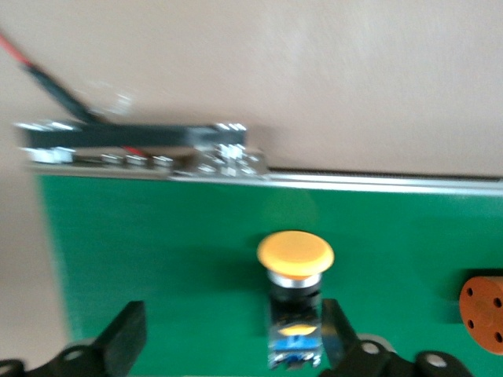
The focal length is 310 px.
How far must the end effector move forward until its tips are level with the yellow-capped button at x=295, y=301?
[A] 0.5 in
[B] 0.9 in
A
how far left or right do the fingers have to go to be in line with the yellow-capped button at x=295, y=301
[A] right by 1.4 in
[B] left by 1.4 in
A
